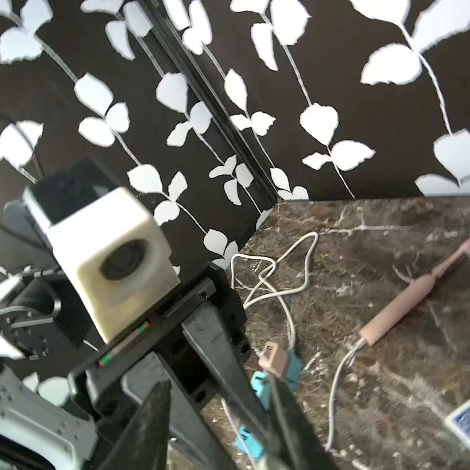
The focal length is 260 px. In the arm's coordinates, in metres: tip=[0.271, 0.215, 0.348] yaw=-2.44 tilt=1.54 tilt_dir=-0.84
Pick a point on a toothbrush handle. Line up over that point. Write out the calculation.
Toothbrush handle: at (413, 294)
Where the gripper would land: (261, 433)
Error right in the picture: about 0.142 m
Error up in the picture: about 0.260 m
Picture right, in the arm's axes = (cos(yaw), sin(yaw)) = (cos(-2.44), sin(-2.44)) = (-0.764, -0.645)
Picture up, in the arm's axes = (-sin(yaw), cos(yaw)) = (0.645, -0.764)
Move = error right * picture right + error up * picture up = 0.142 * (-0.764, -0.645) + 0.260 * (0.645, -0.764) = (0.059, -0.290) m
Goal = tip + move = (0.271, 0.215) + (0.059, -0.290) = (0.330, -0.075) m
Length of the move = sqrt(0.059^2 + (-0.290)^2) = 0.296 m
Lined up already (within 0.02 m)? 0.296 >= 0.02, so no
